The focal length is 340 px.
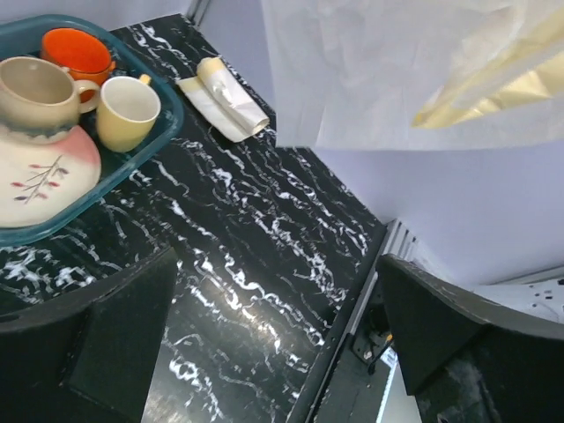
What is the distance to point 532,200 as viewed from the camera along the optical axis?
73.4 centimetres

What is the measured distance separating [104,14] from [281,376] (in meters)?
0.708

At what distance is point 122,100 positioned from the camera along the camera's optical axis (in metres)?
0.493

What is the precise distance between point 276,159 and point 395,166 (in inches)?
11.68

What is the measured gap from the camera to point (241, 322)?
55.7 centimetres

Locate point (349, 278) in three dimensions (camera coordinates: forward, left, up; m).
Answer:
(0.736, -0.142, -0.138)

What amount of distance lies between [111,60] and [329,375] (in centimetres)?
64.0

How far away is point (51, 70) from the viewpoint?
0.457 m

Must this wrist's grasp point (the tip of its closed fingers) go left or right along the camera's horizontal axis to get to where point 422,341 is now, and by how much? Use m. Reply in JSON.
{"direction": "right", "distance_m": 0.044}

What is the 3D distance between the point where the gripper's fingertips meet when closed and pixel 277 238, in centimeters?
52.5

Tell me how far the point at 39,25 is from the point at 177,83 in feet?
0.797

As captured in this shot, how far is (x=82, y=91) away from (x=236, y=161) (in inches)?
11.66

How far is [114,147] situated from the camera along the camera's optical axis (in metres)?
0.540

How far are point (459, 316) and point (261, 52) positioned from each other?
849 millimetres

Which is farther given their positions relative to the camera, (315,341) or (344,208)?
(344,208)

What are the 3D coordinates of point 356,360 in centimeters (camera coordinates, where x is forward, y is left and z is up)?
(64.7, -13.8, -27.7)

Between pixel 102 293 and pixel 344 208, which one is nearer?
pixel 102 293

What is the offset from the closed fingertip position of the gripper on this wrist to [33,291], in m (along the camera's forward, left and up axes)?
(0.273, 0.308, -0.076)

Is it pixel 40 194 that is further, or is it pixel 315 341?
pixel 315 341

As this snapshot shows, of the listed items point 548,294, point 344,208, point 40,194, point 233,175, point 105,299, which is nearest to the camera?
point 105,299

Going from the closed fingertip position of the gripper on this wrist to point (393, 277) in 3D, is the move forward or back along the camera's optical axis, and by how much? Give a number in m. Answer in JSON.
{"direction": "back", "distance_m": 0.019}

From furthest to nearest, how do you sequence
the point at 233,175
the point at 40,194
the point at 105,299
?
the point at 233,175 → the point at 40,194 → the point at 105,299

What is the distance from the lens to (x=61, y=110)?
1.442 feet

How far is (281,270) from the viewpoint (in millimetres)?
647

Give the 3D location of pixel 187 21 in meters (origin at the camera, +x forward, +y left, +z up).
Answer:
(0.798, 0.225, 0.453)

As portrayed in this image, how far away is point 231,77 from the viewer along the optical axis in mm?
740

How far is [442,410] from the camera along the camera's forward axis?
9.0 cm
